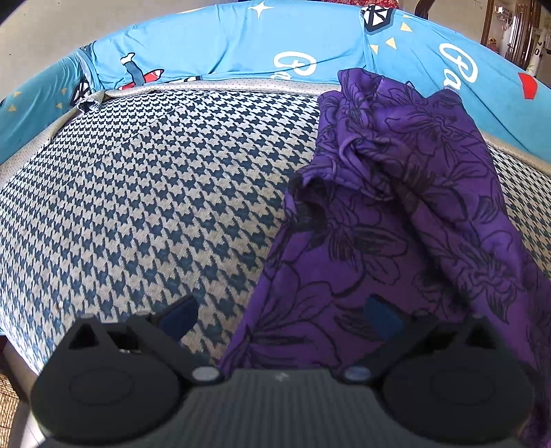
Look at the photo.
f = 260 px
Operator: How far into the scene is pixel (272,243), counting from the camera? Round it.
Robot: 22 cm
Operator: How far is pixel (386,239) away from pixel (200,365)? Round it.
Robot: 19 cm
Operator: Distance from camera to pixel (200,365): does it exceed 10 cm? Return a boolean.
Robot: False
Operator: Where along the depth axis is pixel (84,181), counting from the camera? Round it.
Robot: 27 cm
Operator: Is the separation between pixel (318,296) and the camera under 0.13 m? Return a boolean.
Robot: False
